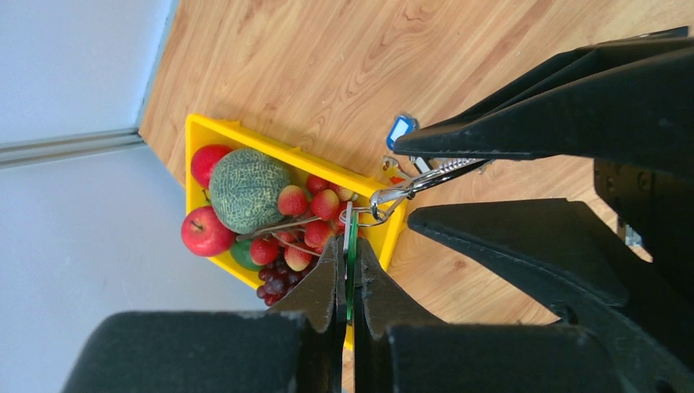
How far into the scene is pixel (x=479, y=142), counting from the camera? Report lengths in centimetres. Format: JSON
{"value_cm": 11.5}
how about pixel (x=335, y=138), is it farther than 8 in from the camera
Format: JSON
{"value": true}
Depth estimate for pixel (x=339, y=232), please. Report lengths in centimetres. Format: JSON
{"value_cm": 48.4}
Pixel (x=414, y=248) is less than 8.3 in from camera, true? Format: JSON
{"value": false}
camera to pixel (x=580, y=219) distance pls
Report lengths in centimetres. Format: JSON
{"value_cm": 13.3}
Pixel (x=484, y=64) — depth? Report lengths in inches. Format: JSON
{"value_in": 14.5}
